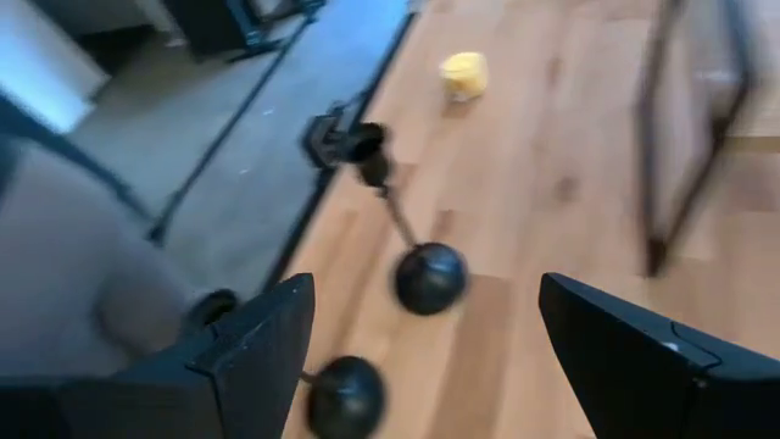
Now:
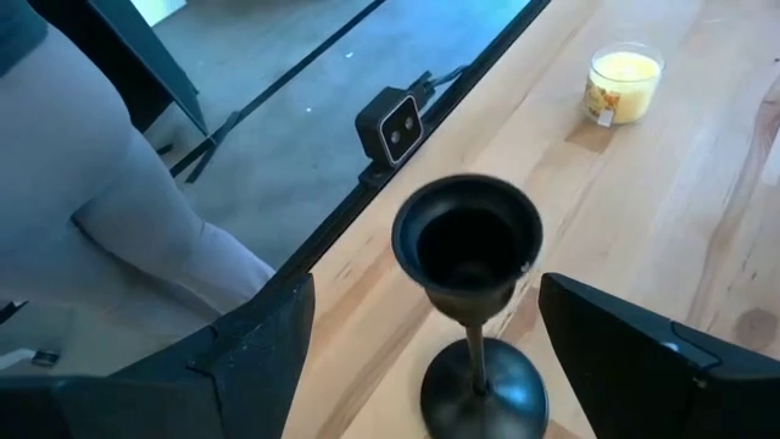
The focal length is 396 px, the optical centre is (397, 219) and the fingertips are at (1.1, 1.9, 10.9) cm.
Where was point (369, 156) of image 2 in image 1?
[317, 166]
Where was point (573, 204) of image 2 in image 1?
[455, 154]
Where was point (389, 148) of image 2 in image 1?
[327, 156]
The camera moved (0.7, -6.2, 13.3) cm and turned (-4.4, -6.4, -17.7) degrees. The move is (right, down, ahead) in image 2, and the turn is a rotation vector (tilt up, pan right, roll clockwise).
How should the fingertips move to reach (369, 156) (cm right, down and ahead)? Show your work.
In image 1: (317, 166)
Lens distortion: small
With the camera's turn undone = (317, 166) rotated by (4.4, 6.4, 17.7) degrees = (385, 121)
Disparity in y = 121 - 156 = -35 px
Pixels from centre = 121 - 219 = -98 px
Depth = (focal length × move down - pixels from centre × move ahead) / disparity = (396 × (-6.2) - (-98) × 13.3) / (-35) = (-2455.2 - (-1303.4)) / (-35) = -1151.8 / (-35) = 32.9 cm
Right of the camera = (x - centre x) × depth / focal length = (369 - 397) × 32.9 / 396 = -2.3 cm
Down from the camera = (y - centre y) × depth / focal length = (156 - 219) × 32.9 / 396 = -5.2 cm
Offset = (right, down, depth) - fingertips = (-2.3, -5.2, 32.9) - (1.1, 1.9, 10.9) = (-3.4, -7.1, 22.0) cm
Between the fingers? no
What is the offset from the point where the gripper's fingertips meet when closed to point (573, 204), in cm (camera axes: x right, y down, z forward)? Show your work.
In image 1: (455, 154)
Lens distortion: small
With the camera's turn undone = (455, 154) rotated by (4.4, 6.4, 17.7) degrees = (524, 149)
Disparity in y = 149 - 204 = -55 px
Pixels from centre = 149 - 219 = -70 px
Depth = (focal length × move down - pixels from centre × move ahead) / disparity = (396 × (-6.2) - (-70) × 13.3) / (-55) = (-2455.2 - (-931)) / (-55) = -1524.2 / (-55) = 27.7 cm
Right of the camera = (x - centre x) × depth / focal length = (573 - 397) × 27.7 / 396 = 12.3 cm
Down from the camera = (y - centre y) × depth / focal length = (204 - 219) × 27.7 / 396 = -1.0 cm
Offset = (right, down, depth) - fingertips = (12.3, -1.0, 27.7) - (1.1, 1.9, 10.9) = (11.2, -2.9, 16.8) cm
Between the fingers? no
